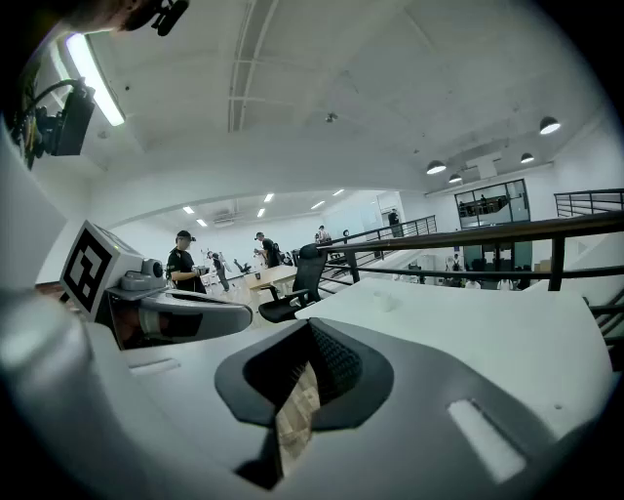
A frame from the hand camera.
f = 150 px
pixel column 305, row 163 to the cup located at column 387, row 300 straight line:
2.87m
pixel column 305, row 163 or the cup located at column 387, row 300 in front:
The cup located at column 387, row 300
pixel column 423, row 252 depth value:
5.06m
